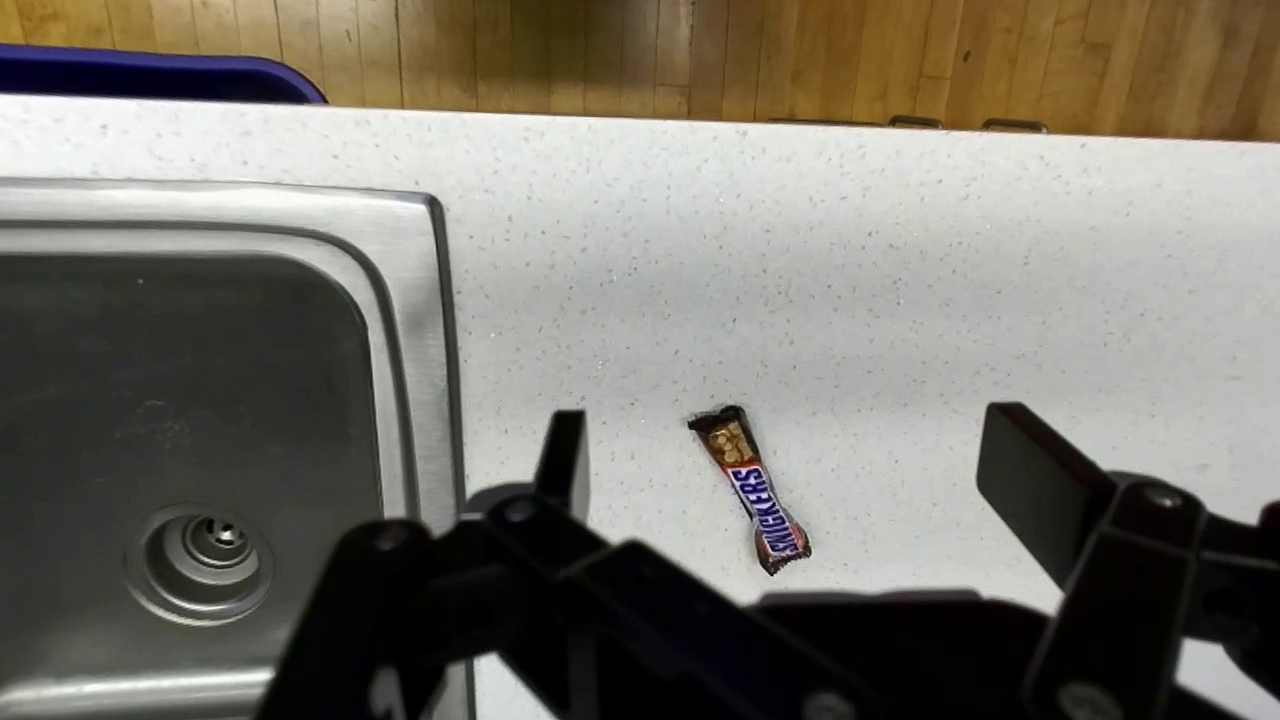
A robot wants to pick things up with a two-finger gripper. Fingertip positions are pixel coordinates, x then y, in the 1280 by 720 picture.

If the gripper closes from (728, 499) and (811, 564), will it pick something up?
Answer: No

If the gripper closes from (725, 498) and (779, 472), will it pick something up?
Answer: Yes

